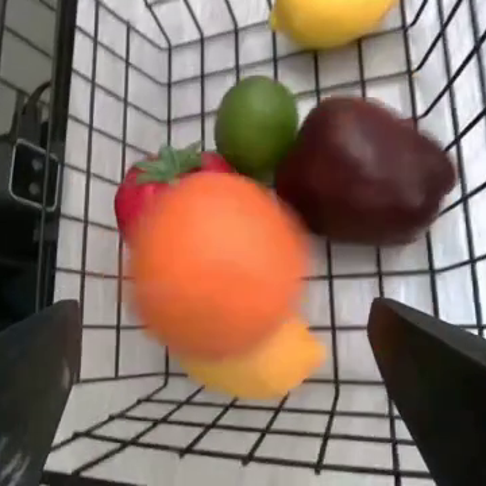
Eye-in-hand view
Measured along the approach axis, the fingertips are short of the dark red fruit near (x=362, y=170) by 3.6 inches.
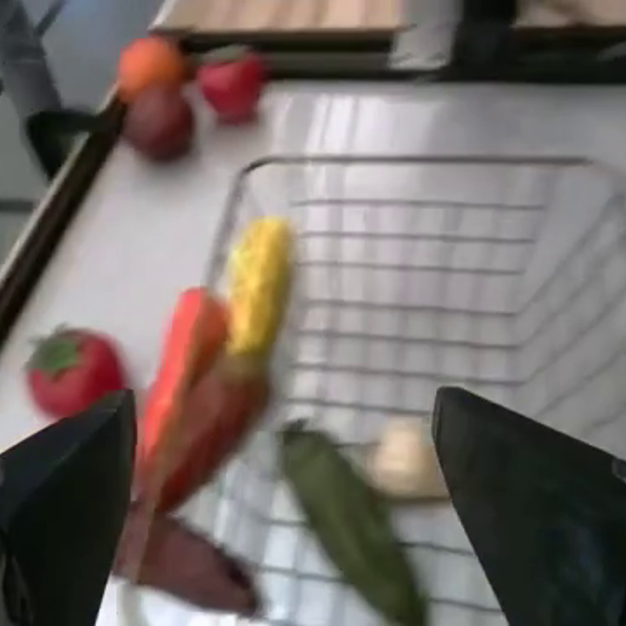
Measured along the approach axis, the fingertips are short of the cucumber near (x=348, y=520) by 6.4 inches.
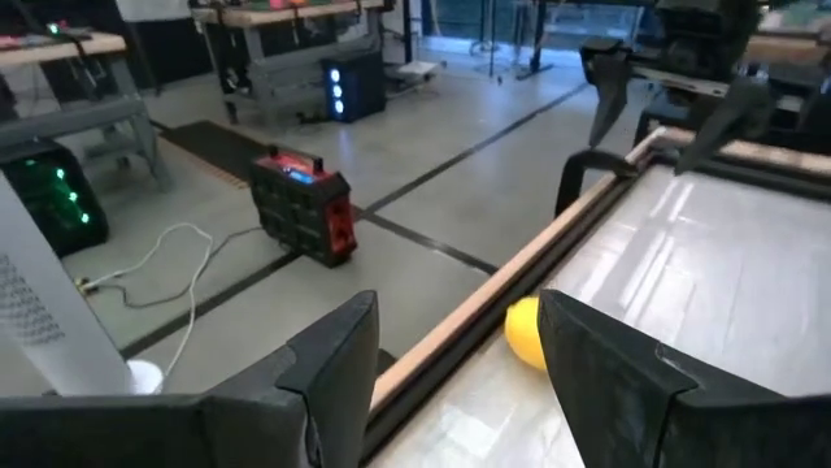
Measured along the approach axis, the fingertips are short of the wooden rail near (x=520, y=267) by 12.0 inches.
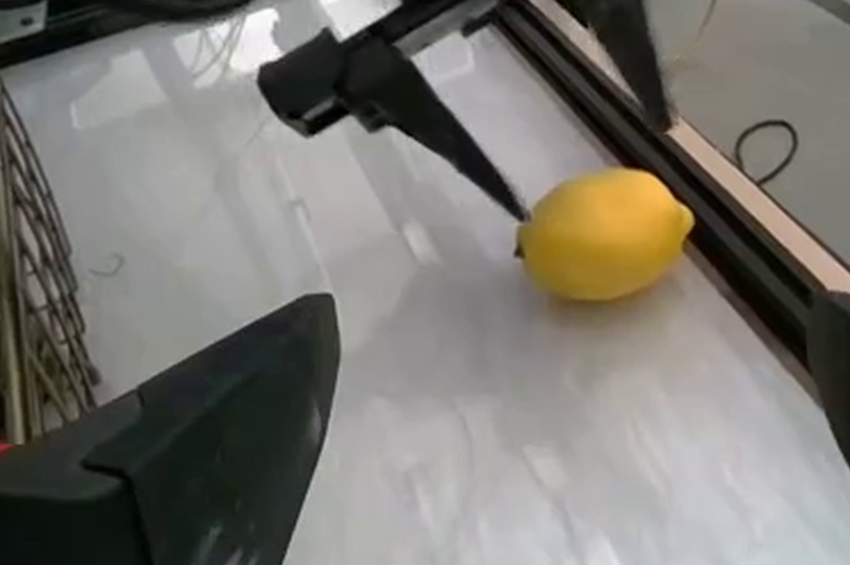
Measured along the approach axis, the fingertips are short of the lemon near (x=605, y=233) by 6.7 inches.
